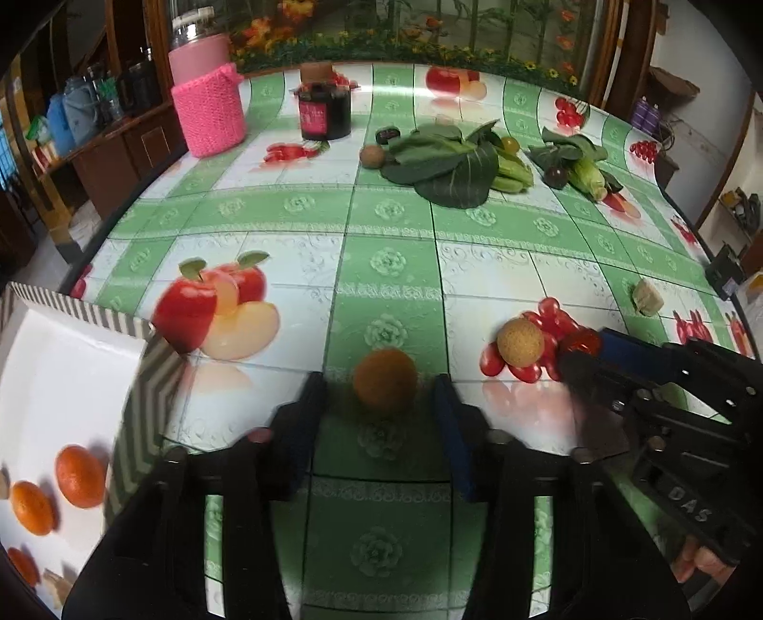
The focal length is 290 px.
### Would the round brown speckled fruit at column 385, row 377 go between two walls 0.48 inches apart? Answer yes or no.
no

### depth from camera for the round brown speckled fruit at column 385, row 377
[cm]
approx. 11.0 centimeters

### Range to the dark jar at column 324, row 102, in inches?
approx. 9.5 inches

